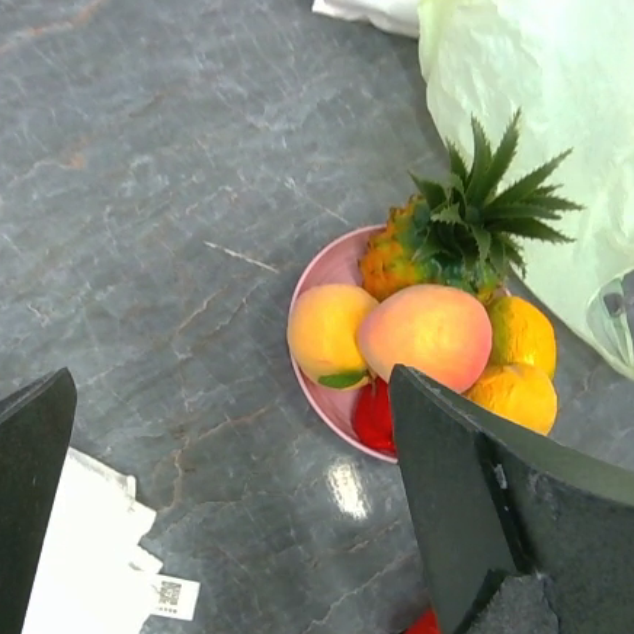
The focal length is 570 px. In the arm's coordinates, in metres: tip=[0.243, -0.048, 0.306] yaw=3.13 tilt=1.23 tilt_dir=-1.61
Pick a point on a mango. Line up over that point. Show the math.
Mango: at (429, 329)
Going straight down, the gripper lands at: (197, 471)
Gap right in the picture ≈ 0.129 m
Gap up in the picture ≈ 0.070 m
Picture right, in the arm's axes = (cos(yaw), sin(yaw)) = (cos(3.13), sin(3.13)) = (-1.000, 0.012)
Picture up, in the arm's axes = (-sin(yaw), cos(yaw)) = (-0.012, -1.000)
Move = gap right × picture right + gap up × picture up = 0.129 × (-1.000, 0.012) + 0.070 × (-0.012, -1.000) = (-0.130, -0.068) m
Target = tip + move = (0.243, -0.048) + (-0.130, -0.068) = (0.113, -0.116) m
Length of the move = √((-0.130)² + (-0.068)²) = 0.147 m
Lined up before the move (within 0.02 m)? 0.147 ≥ 0.02, so no
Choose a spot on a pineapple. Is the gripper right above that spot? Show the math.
Pineapple: at (479, 234)
Going straight down, the gripper lands at: (197, 471)
Gap right in the picture ≈ 0.155 m
Gap up in the picture ≈ 0.119 m
Picture right, in the arm's axes = (cos(yaw), sin(yaw)) = (cos(3.13), sin(3.13)) = (-1.000, 0.012)
Picture up, in the arm's axes = (-sin(yaw), cos(yaw)) = (-0.012, -1.000)
Move = gap right × picture right + gap up × picture up = 0.155 × (-1.000, 0.012) + 0.119 × (-0.012, -1.000) = (-0.156, -0.117) m
Target = tip + move = (0.243, -0.048) + (-0.156, -0.117) = (0.087, -0.165) m
Length of the move = √((-0.156)² + (-0.117)²) = 0.195 m
Lined up (within 0.02 m)? 0.195 ≥ 0.02, so no
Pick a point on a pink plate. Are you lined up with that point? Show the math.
Pink plate: at (333, 265)
Going straight down, the gripper lands at: (197, 471)
Gap right in the picture ≈ 0.110 m
Gap up in the picture ≈ 0.167 m
Picture right, in the arm's axes = (cos(yaw), sin(yaw)) = (cos(3.13), sin(3.13)) = (-1.000, 0.012)
Picture up, in the arm's axes = (-sin(yaw), cos(yaw)) = (-0.012, -1.000)
Move = gap right × picture right + gap up × picture up = 0.110 × (-1.000, 0.012) + 0.167 × (-0.012, -1.000) = (-0.112, -0.166) m
Target = tip + move = (0.243, -0.048) + (-0.112, -0.166) = (0.131, -0.214) m
Length of the move = √((-0.112)² + (-0.166)²) = 0.200 m
Lined up (within 0.02 m)? 0.200 ≥ 0.02, so no
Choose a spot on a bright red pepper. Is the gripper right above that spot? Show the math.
Bright red pepper: at (371, 423)
Going straight down, the gripper lands at: (197, 471)
Gap right in the picture ≈ 0.123 m
Gap up in the picture ≈ 0.030 m
Picture right, in the arm's axes = (cos(yaw), sin(yaw)) = (cos(3.13), sin(3.13)) = (-1.000, 0.012)
Picture up, in the arm's axes = (-sin(yaw), cos(yaw)) = (-0.012, -1.000)
Move = gap right × picture right + gap up × picture up = 0.123 × (-1.000, 0.012) + 0.030 × (-0.012, -1.000) = (-0.123, -0.029) m
Target = tip + move = (0.243, -0.048) + (-0.123, -0.029) = (0.120, -0.077) m
Length of the move = √((-0.123)² + (-0.029)²) = 0.126 m
Lined up (within 0.02 m)? 0.126 ≥ 0.02, so no
